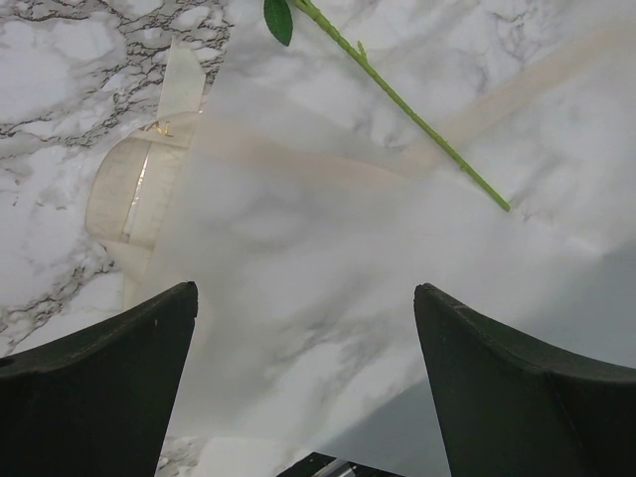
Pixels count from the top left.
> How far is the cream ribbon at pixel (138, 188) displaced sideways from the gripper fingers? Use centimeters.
Left 11.5 cm
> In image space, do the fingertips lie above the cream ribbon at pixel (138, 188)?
No
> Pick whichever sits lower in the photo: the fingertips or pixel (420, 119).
The fingertips
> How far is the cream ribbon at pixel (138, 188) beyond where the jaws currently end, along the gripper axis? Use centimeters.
11.2 cm
